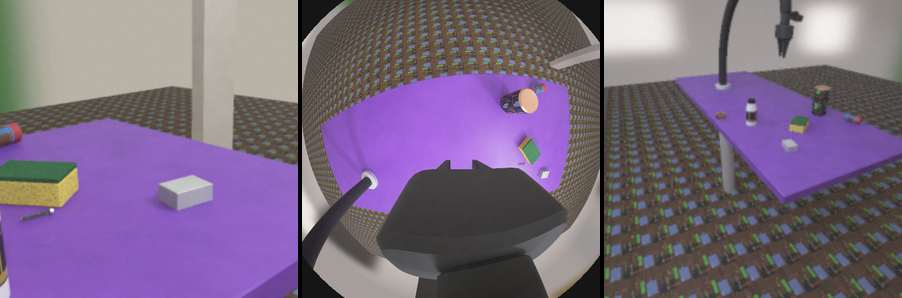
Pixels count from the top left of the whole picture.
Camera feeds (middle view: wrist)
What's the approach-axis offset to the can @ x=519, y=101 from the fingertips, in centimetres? I'd say 9.8 centimetres.
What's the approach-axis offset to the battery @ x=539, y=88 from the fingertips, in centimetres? I'd say 18.0 centimetres.
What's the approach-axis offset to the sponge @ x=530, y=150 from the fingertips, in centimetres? I'd say 18.2 centimetres.
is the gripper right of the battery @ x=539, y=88 no
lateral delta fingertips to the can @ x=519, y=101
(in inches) Probably 5.9 inches to the right.
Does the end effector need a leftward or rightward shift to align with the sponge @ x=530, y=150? Right, judging by the image.
